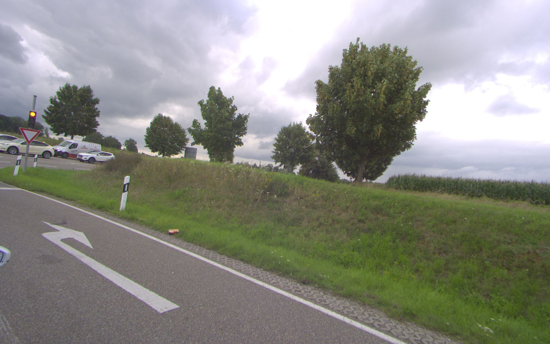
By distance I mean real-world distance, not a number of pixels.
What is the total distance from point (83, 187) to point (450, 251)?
14302 mm

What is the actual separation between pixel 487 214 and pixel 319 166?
2245 inches

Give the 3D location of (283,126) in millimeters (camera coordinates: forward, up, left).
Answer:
(43658, 7935, -1060)

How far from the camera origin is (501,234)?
19.0ft

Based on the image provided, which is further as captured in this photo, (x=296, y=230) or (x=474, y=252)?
(x=296, y=230)

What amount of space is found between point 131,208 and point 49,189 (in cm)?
442

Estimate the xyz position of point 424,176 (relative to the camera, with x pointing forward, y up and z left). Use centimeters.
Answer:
(2799, 30, -1464)

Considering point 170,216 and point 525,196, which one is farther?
point 525,196

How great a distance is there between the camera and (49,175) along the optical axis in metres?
15.5

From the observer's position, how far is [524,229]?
5.71 metres

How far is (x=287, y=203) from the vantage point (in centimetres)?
904

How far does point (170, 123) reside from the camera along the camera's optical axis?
201 feet

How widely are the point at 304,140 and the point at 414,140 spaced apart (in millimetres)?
27520

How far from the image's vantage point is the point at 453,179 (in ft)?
75.8

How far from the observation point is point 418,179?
2511 centimetres

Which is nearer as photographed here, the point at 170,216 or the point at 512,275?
the point at 512,275

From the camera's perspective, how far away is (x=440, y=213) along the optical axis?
22.1ft

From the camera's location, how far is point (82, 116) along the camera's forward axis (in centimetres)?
4490

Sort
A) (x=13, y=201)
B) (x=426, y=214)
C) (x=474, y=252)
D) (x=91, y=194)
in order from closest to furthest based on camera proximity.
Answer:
(x=474, y=252), (x=426, y=214), (x=13, y=201), (x=91, y=194)

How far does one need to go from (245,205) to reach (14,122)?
13.2m

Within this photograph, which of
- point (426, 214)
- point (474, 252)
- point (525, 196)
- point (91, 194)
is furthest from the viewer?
point (525, 196)

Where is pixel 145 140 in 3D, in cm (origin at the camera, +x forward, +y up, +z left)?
(6000, 799, 2773)

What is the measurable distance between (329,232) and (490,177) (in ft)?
76.5
